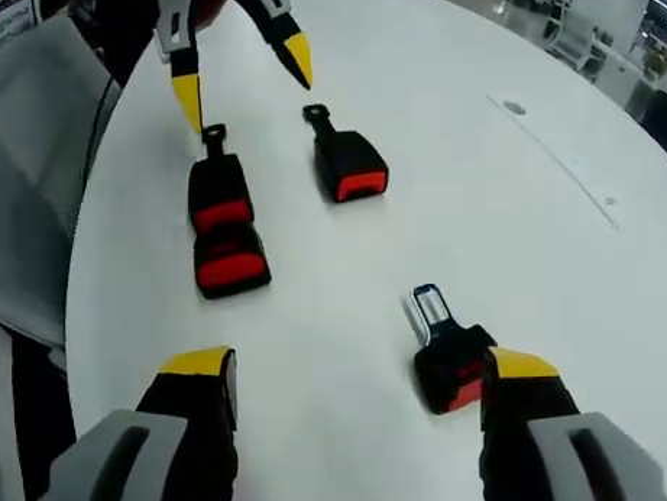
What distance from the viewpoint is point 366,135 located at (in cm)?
33.4

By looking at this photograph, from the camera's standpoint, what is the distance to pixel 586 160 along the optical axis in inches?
14.73

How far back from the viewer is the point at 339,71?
0.44m

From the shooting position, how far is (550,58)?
0.68 meters

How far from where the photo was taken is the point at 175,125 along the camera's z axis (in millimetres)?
332

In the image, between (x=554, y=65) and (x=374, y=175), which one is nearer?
(x=374, y=175)

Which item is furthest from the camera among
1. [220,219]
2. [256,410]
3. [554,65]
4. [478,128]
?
[554,65]

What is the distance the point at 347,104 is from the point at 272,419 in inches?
14.33

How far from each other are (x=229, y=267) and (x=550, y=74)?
0.94m

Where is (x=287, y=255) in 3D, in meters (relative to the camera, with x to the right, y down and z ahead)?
(-0.035, 0.004, 0.235)

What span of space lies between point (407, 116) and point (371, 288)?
10.30 inches

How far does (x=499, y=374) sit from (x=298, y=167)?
0.26m

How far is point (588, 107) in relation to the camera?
519 mm

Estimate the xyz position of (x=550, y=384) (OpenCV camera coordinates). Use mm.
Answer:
(64, 42, 69)

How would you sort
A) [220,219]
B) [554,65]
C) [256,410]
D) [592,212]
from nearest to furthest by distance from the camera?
[256,410]
[220,219]
[592,212]
[554,65]

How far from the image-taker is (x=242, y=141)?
315 mm

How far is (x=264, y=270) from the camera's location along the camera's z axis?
0.664 ft

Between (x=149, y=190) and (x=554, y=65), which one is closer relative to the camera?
(x=149, y=190)

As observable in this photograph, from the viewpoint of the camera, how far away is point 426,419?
0.17m

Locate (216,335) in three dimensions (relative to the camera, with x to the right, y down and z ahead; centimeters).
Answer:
(-8.0, 5.9, 19.4)

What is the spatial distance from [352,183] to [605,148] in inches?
22.95

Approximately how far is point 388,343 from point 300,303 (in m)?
0.07

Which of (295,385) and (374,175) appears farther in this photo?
(374,175)
